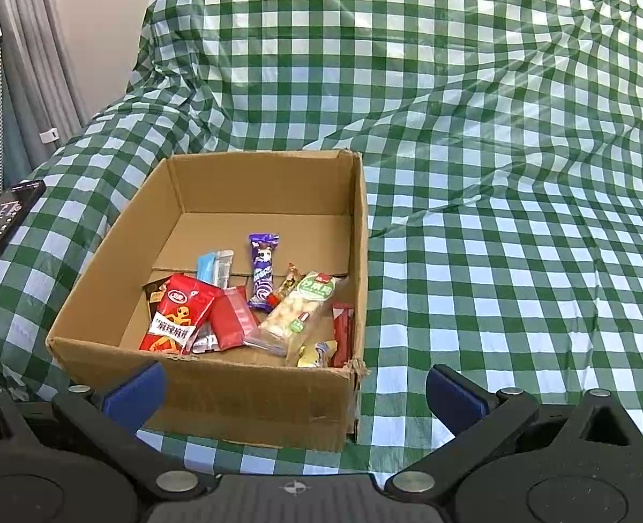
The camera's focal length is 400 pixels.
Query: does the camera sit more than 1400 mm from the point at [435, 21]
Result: no
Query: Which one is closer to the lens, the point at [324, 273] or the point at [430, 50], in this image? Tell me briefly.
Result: The point at [324, 273] sits closer.
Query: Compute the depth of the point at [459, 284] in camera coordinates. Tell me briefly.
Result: Estimated at 499 mm.
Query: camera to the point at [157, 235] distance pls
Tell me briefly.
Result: Depth: 513 mm.
